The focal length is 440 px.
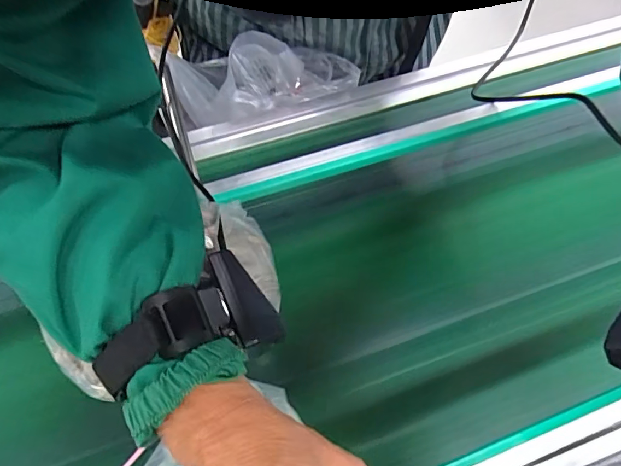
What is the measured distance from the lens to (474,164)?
0.53 m

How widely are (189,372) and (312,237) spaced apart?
0.915 feet

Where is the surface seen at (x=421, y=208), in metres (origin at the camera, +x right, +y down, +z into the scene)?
(0.128, -0.029, 0.511)

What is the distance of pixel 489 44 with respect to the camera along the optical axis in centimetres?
97.4

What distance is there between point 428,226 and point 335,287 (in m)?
0.13

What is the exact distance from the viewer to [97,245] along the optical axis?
0.24m

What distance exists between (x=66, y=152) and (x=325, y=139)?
33.0cm

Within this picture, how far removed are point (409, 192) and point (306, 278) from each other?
15.9 cm

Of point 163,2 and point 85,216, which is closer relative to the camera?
point 85,216

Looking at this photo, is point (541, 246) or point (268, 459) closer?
point (268, 459)

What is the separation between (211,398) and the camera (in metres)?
0.23

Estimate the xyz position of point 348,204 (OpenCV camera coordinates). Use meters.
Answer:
(0.043, -0.032, 0.503)

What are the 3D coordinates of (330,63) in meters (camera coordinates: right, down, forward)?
(0.027, -0.222, 0.579)

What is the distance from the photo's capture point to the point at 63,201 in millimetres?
235

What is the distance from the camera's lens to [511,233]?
49.8 cm

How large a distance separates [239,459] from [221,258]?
12.4 cm

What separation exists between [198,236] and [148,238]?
3.2 centimetres

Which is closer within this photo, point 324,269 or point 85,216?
point 85,216

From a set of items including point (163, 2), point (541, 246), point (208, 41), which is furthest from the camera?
point (208, 41)

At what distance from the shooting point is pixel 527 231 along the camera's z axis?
0.50m

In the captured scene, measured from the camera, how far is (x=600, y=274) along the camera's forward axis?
1.512 feet

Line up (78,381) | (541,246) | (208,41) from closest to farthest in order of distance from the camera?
(78,381) → (541,246) → (208,41)

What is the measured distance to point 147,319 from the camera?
227 millimetres
